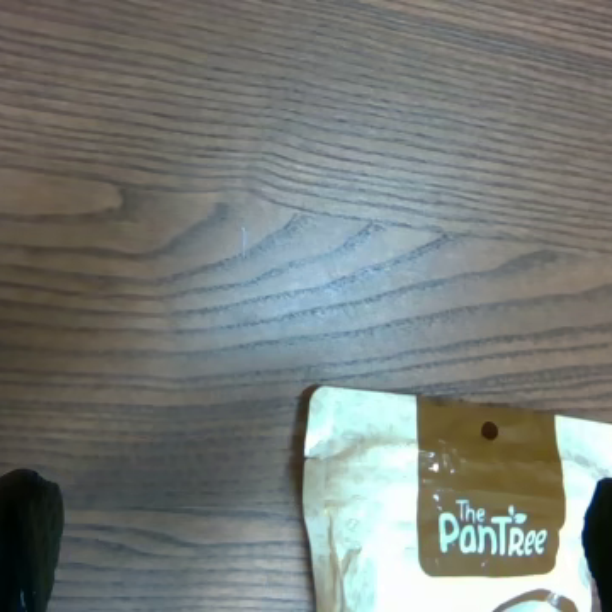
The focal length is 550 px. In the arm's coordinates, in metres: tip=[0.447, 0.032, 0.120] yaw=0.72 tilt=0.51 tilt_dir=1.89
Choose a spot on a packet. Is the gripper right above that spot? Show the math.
Packet: at (449, 483)
Going straight down, the gripper lands at: (246, 393)
Offset right in the image ~ 0.076 m
Offset up in the image ~ -0.033 m
Image right, in the arm's axes = (cos(yaw), sin(yaw)) = (cos(0.72), sin(0.72)) = (0.752, 0.659)
Image up, in the arm's axes = (-sin(yaw), cos(yaw)) = (-0.659, 0.752)
Move = offset right * image right + offset up * image up = 0.076 * (0.752, 0.659) + (-0.033) * (-0.659, 0.752) = (0.079, 0.025) m
Goal = tip + move = (0.447, 0.032) + (0.079, 0.025) = (0.526, 0.057) m
Distance to move = sqrt(0.079**2 + 0.025**2) = 0.083 m
Lined up (within 0.02 m)? 0.083 >= 0.02, so no
